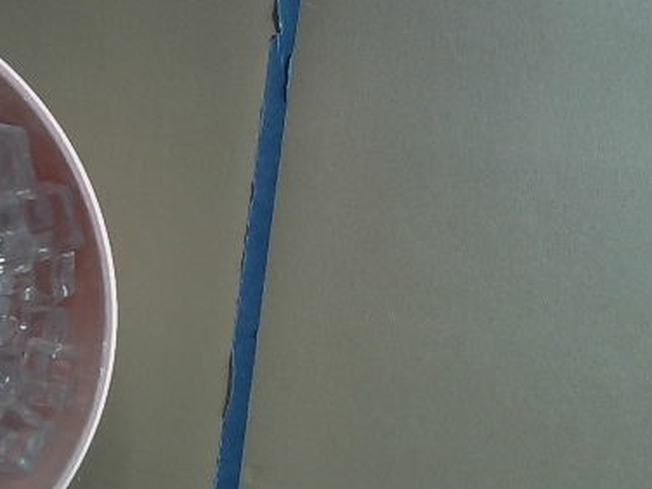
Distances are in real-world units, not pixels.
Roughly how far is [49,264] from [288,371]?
0.371 feet

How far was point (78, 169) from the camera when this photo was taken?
23.4cm

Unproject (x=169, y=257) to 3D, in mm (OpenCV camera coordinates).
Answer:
(-65, 5, 330)

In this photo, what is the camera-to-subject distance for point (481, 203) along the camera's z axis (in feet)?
1.134

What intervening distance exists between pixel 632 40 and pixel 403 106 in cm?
10.0

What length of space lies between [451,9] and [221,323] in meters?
0.162

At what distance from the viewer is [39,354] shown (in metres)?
0.282

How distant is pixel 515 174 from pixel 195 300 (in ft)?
0.476

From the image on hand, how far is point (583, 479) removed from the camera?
35.8 centimetres

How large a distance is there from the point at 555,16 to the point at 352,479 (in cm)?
21.3

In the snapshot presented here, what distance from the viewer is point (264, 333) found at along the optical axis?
0.337m

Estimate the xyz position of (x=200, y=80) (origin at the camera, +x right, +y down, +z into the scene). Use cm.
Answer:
(-5.2, -6.8, 32.8)

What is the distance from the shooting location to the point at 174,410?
33.4 cm

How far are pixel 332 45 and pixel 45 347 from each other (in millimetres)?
167

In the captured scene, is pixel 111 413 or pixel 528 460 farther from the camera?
pixel 528 460

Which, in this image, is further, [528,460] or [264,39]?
[528,460]

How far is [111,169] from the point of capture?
0.325m

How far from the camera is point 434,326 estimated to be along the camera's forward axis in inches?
13.64

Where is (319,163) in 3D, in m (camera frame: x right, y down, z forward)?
(-0.003, -0.034, 0.336)

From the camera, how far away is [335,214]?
1.110ft
